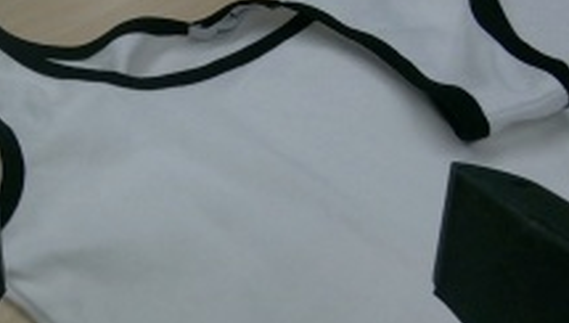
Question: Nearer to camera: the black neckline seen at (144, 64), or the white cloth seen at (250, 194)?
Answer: the white cloth

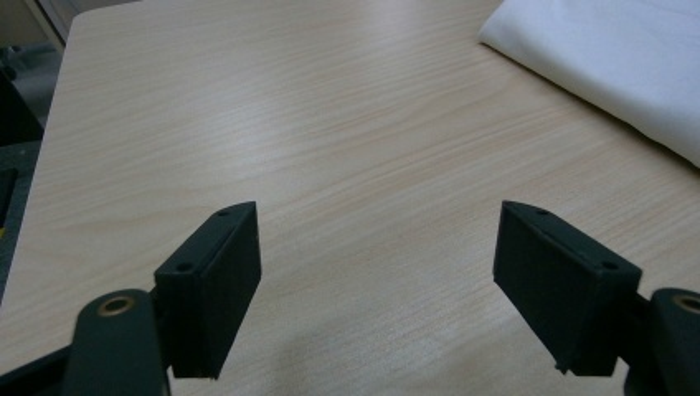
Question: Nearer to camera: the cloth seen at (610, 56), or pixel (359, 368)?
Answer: pixel (359, 368)

